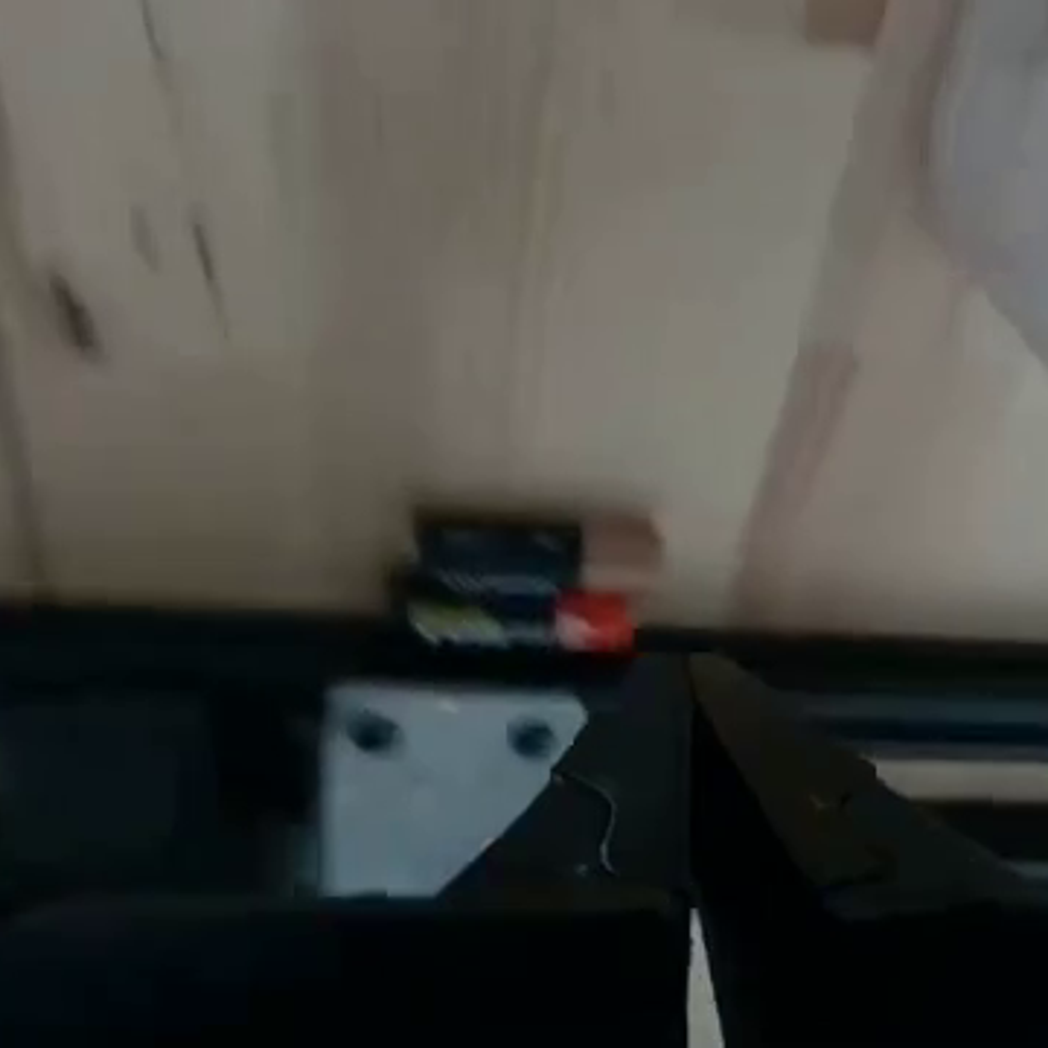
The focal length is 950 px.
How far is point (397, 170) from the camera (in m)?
0.149
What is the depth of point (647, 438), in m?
0.179
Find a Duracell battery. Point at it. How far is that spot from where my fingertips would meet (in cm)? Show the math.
Where the fingertips would meet: pixel (673, 691), depth ≈ 10.9 cm
Duracell battery: pixel (487, 554), depth ≈ 18.0 cm
Forward = object depth − fingertip depth = 18.0 − 10.9 = 7.1 cm
Right of the fingertips ≈ -2.8 cm
Down from the fingertips ≈ -1.4 cm
Total distance = √(forward² + right² + down²) = √(7.1² + (-2.8)² + (-1.4)²) = 7.8 cm
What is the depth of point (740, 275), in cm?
16.4
